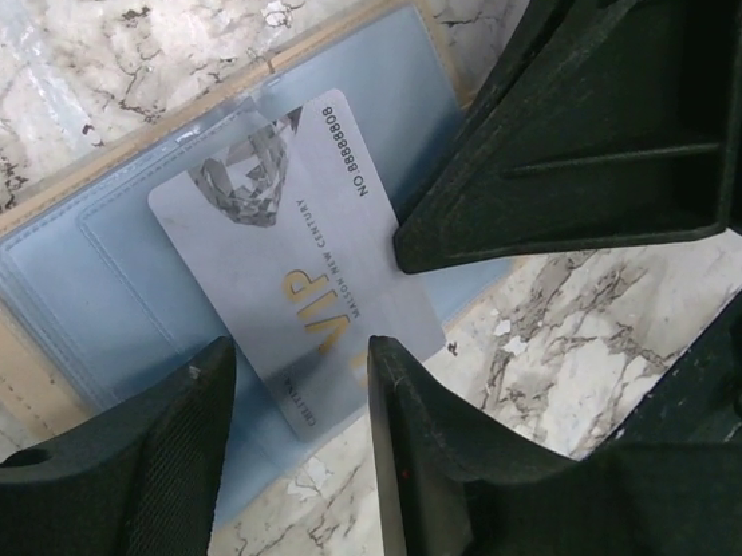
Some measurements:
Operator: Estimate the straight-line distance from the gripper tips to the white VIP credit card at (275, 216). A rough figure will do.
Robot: 3 cm
